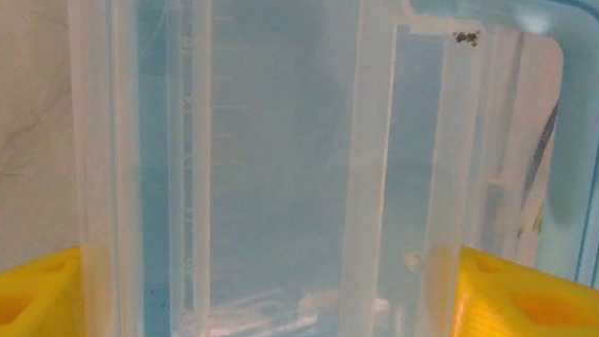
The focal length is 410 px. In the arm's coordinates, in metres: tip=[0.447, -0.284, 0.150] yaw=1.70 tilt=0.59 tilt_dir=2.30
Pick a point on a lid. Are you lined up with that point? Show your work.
Lid: pixel (271, 126)
Where the gripper would land: (149, 162)
Error right in the image ≈ 0.062 m
Error up in the image ≈ 0.013 m
Image right, in the arm's axes = (cos(yaw), sin(yaw)) = (cos(1.70), sin(1.70)) = (-0.129, 0.992)
Image up, in the arm's axes = (-sin(yaw), cos(yaw)) = (-0.992, -0.129)
Move = error right × image right + error up × image up = 0.062 × (-0.129, 0.992) + 0.013 × (-0.992, -0.129) = (-0.021, 0.060) m
New position = tip + move = (0.447, -0.284) + (-0.021, 0.060) = (0.426, -0.224) m
Length of the move = √((-0.021)² + 0.060²) = 0.064 m
Lined up (within 0.02 m)? 0.064 ≥ 0.02, so no
